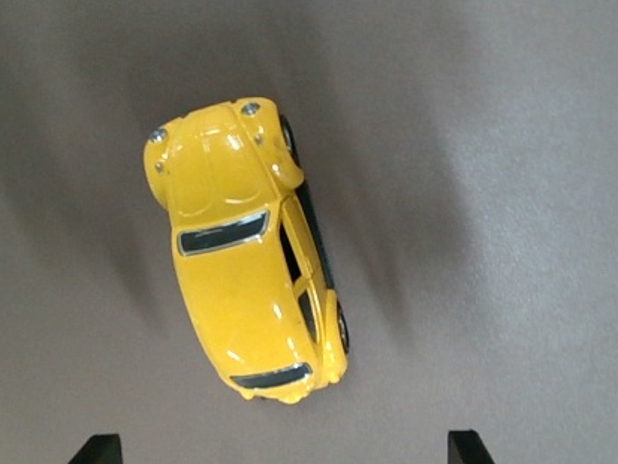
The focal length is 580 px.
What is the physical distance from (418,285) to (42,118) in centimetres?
14.4

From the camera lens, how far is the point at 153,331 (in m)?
0.220

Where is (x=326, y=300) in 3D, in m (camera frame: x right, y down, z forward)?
(0.006, 0.022, 0.191)

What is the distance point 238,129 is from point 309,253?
1.76 inches

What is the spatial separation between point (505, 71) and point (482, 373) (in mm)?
105

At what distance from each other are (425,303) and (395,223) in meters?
0.031

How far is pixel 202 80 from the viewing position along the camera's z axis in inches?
7.65

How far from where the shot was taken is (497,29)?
178mm

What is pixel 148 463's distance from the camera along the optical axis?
0.236 metres

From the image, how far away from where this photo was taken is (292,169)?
0.588ft

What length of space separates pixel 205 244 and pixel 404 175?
7.0 cm

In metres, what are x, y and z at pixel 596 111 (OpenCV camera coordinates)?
(0.091, -0.038, 0.179)

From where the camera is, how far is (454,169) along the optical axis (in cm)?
19.0

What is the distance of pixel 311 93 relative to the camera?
191mm

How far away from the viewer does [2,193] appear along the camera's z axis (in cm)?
21.5

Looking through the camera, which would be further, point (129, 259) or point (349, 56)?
point (129, 259)

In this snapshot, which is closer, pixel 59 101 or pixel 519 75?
pixel 519 75

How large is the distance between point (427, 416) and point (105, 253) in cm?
13.3

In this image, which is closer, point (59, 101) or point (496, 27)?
point (496, 27)

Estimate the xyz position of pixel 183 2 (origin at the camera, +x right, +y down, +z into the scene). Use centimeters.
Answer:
(-4.1, -7.5, 18.9)

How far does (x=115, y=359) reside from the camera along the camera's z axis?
226 mm
